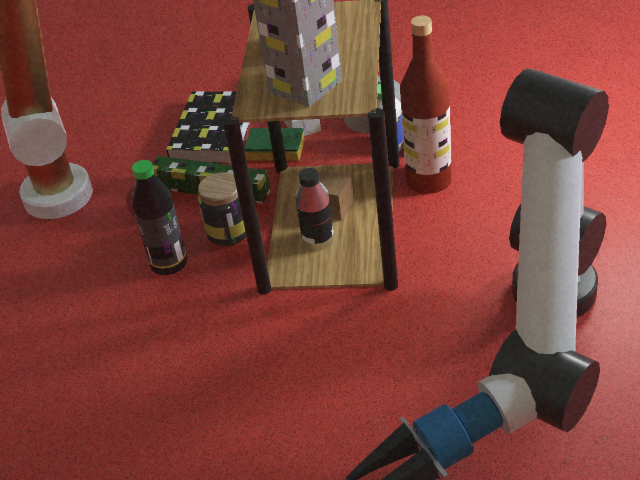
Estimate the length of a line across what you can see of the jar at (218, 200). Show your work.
Physical size: about 11.2 cm
Opposite edges: (213, 174), (227, 244)
Apparent size = sqrt((227 - 213)^2 + (244 - 174)^2) = 71 px
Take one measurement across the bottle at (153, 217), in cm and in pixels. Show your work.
Physical size: about 5.8 cm
Opposite edges: (137, 222), (174, 211)
Apparent size = sqrt((174 - 137)^2 + (222 - 211)^2) = 39 px
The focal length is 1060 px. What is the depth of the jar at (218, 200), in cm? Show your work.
Distance = focal length * physical size / apparent size = 1060 * 11.2 / 71 = 167.2 cm
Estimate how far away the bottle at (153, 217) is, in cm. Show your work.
Distance = focal length * physical size / apparent size = 1060 * 5.8 / 39 = 157.6 cm
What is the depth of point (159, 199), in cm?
156.7
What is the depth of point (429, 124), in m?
1.641
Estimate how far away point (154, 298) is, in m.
1.621
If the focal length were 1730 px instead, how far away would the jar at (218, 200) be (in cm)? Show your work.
Distance = focal length * physical size / apparent size = 1730 * 11.2 / 71 = 272.9 cm
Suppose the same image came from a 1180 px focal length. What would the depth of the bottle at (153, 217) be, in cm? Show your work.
Distance = focal length * physical size / apparent size = 1180 * 5.8 / 39 = 175.5 cm
